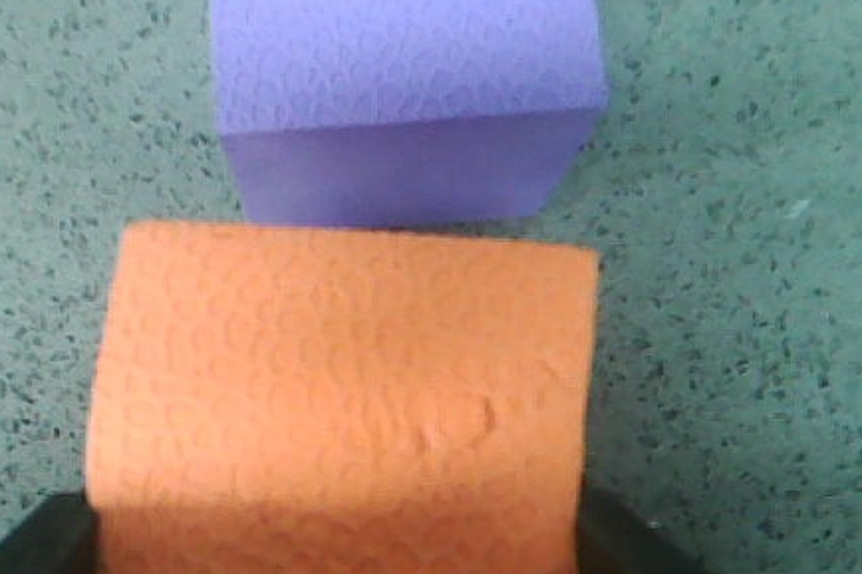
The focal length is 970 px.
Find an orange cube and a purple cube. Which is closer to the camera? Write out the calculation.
Orange cube: pixel (344, 497), depth ≈ 10.6 cm
Purple cube: pixel (394, 48), depth ≈ 15.0 cm
Depths: 10.6 < 15.0
Answer: orange cube
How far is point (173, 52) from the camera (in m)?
0.215
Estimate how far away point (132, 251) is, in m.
0.114
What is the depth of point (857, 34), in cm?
21.1
